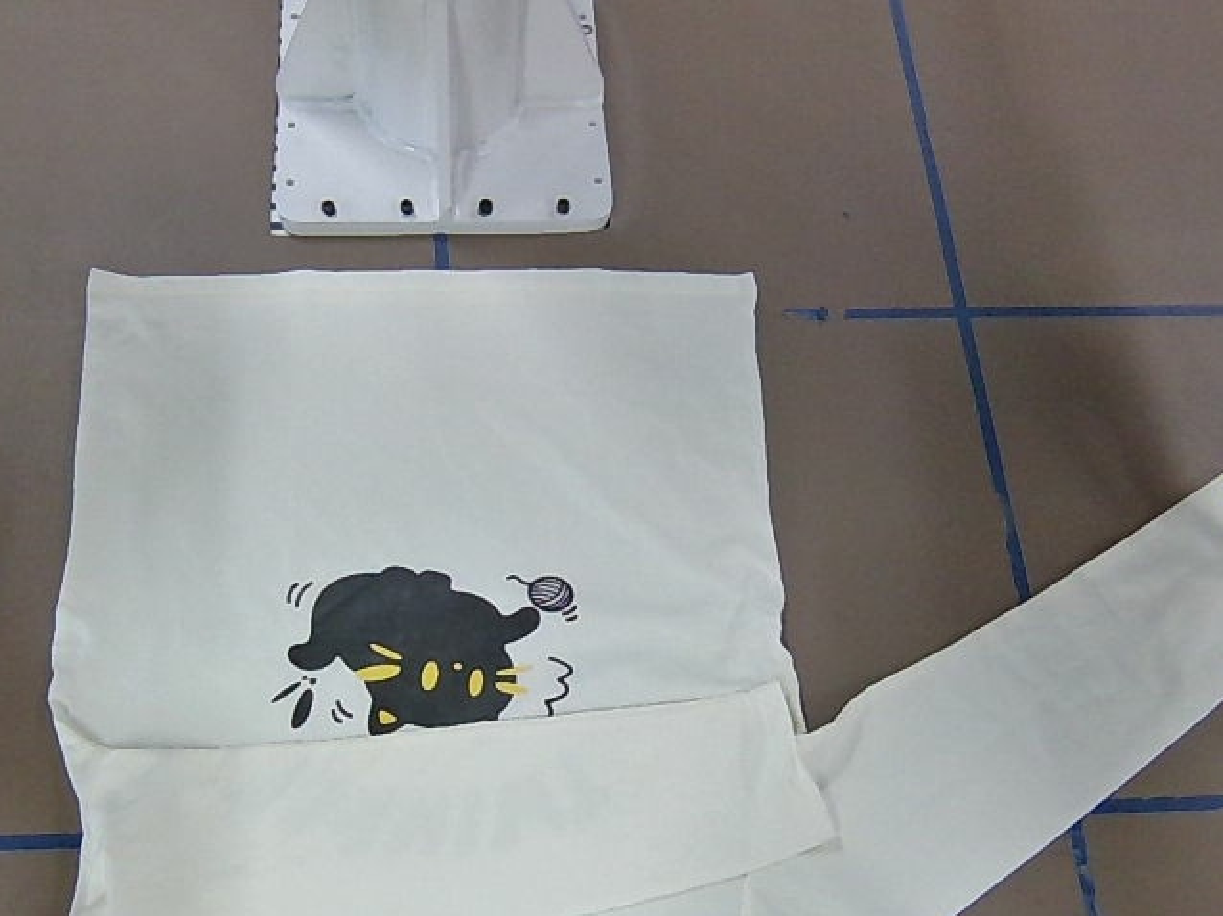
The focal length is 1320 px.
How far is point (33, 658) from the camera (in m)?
0.871
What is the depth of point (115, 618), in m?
0.880
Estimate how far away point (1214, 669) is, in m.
0.903
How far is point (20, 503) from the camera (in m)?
0.918
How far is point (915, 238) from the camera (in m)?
1.059
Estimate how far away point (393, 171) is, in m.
1.037
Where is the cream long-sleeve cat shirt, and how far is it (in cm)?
(445, 767), 84.1 cm
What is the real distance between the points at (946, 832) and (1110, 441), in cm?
34.4
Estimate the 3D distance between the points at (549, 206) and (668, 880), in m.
0.539
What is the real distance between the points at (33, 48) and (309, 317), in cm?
36.7
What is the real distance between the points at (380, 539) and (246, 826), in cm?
22.2
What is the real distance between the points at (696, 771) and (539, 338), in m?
0.359
